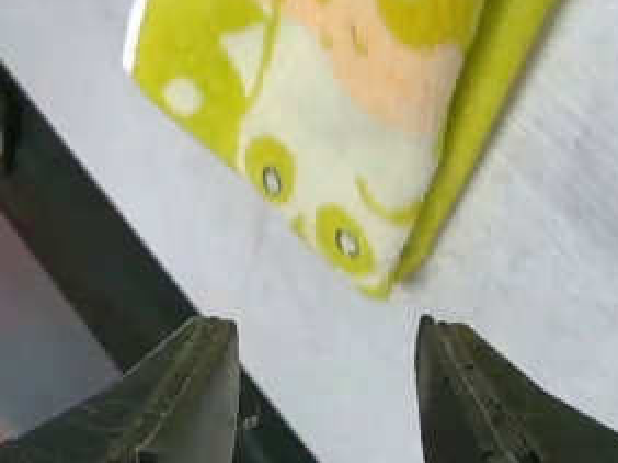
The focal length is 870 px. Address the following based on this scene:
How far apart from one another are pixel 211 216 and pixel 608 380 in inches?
7.26

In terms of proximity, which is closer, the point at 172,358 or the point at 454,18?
the point at 172,358

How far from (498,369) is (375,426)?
9.28 inches

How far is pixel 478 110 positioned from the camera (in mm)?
220

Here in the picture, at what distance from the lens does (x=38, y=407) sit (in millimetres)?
722

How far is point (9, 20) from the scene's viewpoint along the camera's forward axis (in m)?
0.437

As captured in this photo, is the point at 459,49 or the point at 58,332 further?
the point at 58,332

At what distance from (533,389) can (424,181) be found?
0.447ft

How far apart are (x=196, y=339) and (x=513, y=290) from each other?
0.145 metres

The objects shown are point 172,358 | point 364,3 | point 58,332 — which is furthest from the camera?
point 58,332

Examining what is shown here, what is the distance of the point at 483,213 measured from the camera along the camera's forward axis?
0.247 m

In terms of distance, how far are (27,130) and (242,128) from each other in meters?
0.239

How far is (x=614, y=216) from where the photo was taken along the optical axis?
0.213 metres

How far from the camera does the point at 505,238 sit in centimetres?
24.4

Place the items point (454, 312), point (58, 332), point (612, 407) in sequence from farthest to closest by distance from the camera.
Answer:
point (58, 332), point (454, 312), point (612, 407)

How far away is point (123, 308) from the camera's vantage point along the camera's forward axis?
0.484 metres

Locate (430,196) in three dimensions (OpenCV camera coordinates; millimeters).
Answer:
(35, -10, 247)

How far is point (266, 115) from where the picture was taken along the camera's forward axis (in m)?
0.277

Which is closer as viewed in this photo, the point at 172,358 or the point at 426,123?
the point at 172,358

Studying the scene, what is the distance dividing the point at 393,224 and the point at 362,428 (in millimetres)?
127

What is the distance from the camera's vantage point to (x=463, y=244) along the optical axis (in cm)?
25.9

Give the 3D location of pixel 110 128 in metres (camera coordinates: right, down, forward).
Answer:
(-0.092, -0.048, 0.403)

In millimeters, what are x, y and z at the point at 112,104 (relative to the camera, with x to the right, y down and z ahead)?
(-88, -57, 391)
